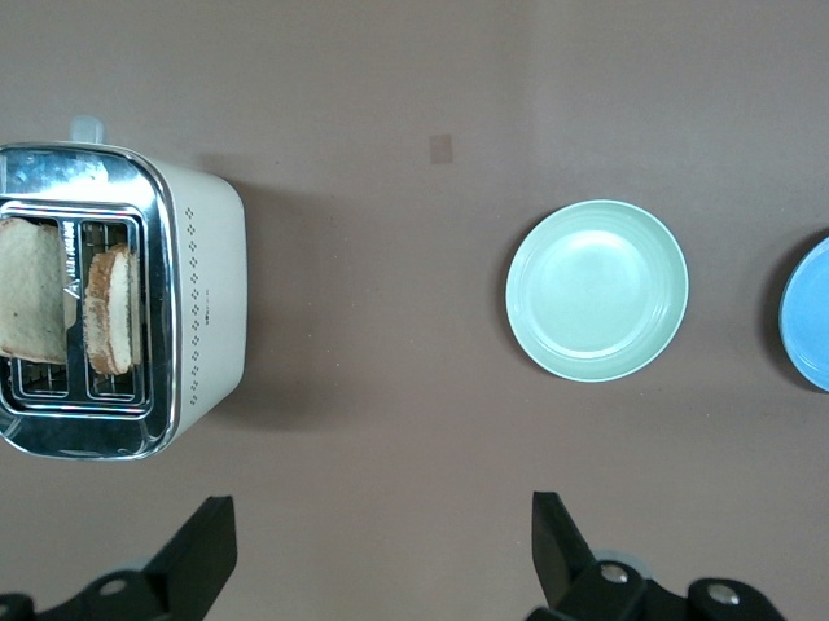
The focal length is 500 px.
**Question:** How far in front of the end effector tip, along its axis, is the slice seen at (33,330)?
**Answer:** 21.5 cm

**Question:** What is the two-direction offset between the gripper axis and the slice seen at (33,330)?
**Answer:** left 28.1 cm, then up 3.3 cm

